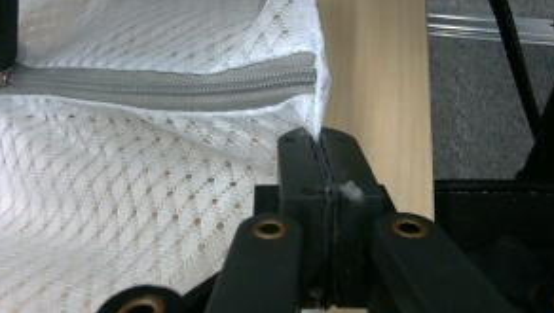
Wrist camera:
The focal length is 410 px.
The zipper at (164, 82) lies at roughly 165 millimeters from the camera.
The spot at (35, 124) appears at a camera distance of 159 millimeters.
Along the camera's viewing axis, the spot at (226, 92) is 159 millimeters out.
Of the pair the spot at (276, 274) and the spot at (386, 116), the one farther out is the spot at (386, 116).
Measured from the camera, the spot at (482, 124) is 952 millimeters away.
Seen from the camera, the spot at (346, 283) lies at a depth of 83 millimeters.
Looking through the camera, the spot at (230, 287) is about 60 millimeters away.
